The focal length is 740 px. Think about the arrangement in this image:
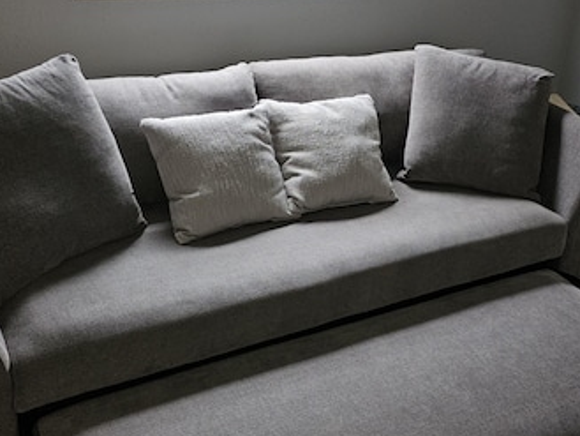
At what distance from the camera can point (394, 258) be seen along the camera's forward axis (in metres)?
2.13

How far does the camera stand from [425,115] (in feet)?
8.30

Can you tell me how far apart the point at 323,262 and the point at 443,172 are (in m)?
0.66

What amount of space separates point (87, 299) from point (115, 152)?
45 cm

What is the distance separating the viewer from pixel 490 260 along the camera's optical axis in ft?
7.56

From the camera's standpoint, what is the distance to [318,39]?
9.09ft

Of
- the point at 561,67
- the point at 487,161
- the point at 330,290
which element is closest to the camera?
the point at 330,290

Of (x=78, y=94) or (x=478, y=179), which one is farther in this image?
(x=478, y=179)

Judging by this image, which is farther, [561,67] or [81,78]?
[561,67]

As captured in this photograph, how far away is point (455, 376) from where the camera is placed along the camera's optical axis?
1823mm

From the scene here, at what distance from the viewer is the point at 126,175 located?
83.7 inches

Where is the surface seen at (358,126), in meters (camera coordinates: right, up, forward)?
(0.22, 0.30, 2.39)

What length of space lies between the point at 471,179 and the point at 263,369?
106cm

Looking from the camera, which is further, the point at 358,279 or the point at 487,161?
the point at 487,161

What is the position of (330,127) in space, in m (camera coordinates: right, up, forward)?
(0.13, 0.28, 2.35)

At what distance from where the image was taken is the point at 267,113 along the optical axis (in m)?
2.33

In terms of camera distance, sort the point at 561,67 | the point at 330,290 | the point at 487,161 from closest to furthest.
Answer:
1. the point at 330,290
2. the point at 487,161
3. the point at 561,67

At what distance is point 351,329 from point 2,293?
882 mm

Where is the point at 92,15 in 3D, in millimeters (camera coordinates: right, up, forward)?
(-609, 631, 2374)

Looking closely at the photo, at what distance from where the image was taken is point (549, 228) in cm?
238

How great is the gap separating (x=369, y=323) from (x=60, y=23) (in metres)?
1.31

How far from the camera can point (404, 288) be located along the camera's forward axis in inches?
85.8

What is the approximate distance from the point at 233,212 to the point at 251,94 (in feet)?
1.46
